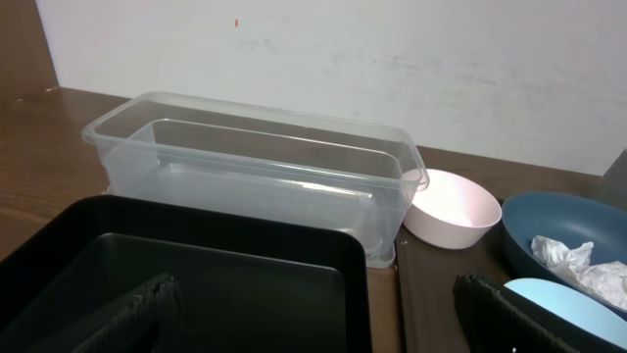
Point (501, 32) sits 0.512m from the camera.
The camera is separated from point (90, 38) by 0.578m.
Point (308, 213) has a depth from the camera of 0.307m.
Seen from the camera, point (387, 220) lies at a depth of 0.307m.
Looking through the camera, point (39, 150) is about 0.434m away.
